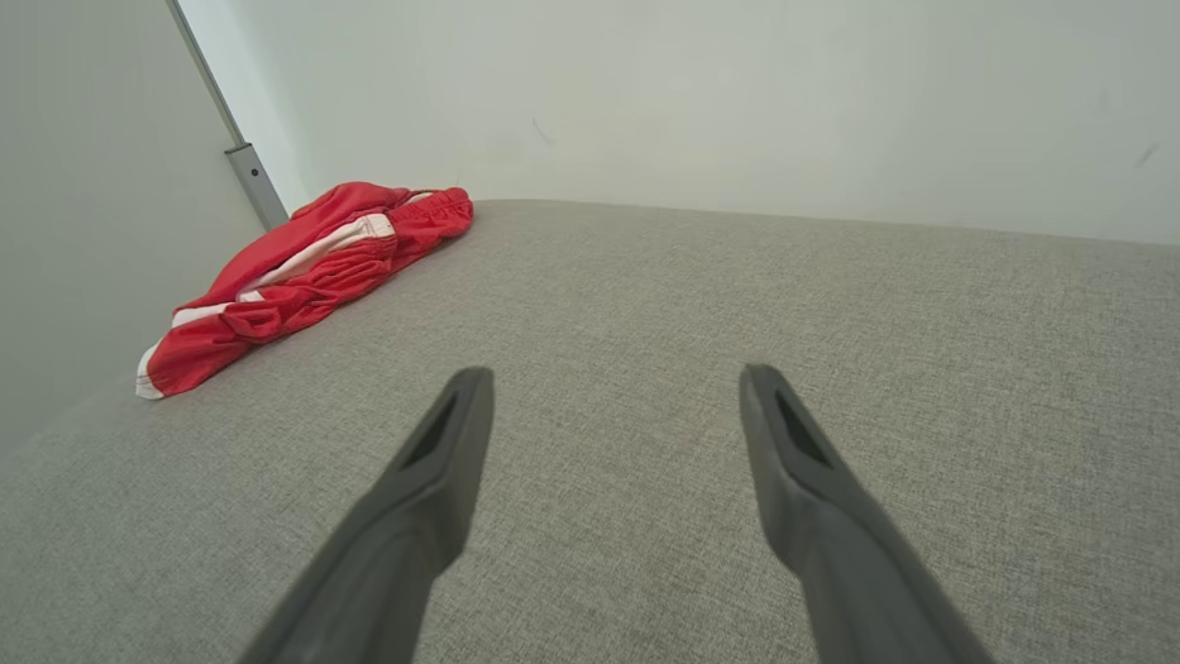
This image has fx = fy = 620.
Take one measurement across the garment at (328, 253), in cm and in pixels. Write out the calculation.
Actual size ≈ 25.9 cm
Opposite edges: (138, 372), (433, 189)
Size in pixels = √((433 − 138)² + (372 − 189)²) = 347 px
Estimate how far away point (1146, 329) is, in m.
0.242
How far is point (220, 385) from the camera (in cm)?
35.9
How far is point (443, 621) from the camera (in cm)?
19.3
